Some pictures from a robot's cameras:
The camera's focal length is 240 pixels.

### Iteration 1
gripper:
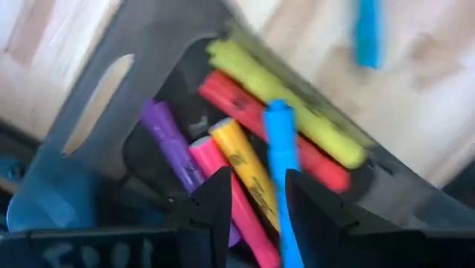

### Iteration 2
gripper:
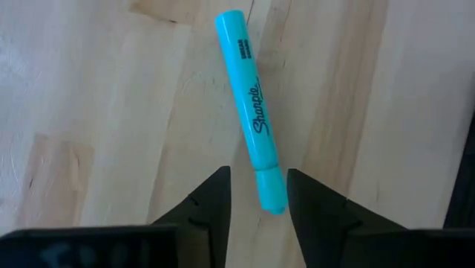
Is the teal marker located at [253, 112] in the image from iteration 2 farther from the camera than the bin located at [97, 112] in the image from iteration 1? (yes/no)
No
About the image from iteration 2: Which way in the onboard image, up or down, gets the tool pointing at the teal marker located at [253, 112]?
Up
